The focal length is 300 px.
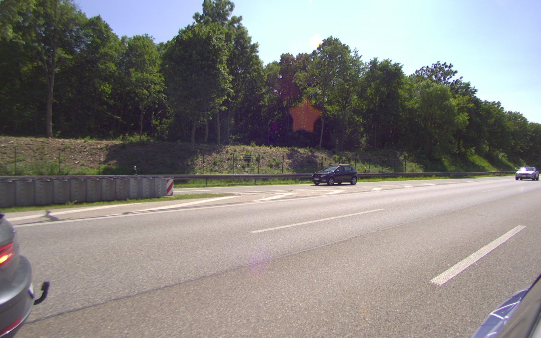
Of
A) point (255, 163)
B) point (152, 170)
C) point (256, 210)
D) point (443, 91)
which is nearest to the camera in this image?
point (256, 210)

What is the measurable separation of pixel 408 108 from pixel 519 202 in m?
54.7

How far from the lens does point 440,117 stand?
172ft

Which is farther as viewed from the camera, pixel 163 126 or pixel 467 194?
pixel 163 126

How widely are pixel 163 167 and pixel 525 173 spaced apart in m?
42.0

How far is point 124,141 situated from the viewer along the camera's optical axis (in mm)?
30558

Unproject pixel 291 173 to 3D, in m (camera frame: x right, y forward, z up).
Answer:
(1.68, 24.60, -0.39)

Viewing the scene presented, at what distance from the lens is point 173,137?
37152mm

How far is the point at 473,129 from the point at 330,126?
3317 centimetres

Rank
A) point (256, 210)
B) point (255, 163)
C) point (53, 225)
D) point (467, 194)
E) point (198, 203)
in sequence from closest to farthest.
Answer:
point (53, 225) < point (256, 210) < point (198, 203) < point (467, 194) < point (255, 163)

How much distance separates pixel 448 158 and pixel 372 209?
53288 millimetres

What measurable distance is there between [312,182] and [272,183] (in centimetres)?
400

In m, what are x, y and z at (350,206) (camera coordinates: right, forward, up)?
(2.94, 11.10, -1.31)

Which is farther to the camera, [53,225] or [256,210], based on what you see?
[256,210]

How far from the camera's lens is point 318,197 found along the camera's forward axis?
13851mm

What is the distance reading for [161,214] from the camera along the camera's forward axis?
28.0ft

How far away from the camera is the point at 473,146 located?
62848 millimetres

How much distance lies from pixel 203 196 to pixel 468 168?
55.4 m

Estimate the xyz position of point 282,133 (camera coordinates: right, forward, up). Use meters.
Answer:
(2.23, 56.17, 6.37)

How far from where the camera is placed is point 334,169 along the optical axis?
982 inches

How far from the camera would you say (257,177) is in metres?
22.8

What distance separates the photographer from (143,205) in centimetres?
1048

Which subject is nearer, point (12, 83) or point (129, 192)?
point (129, 192)
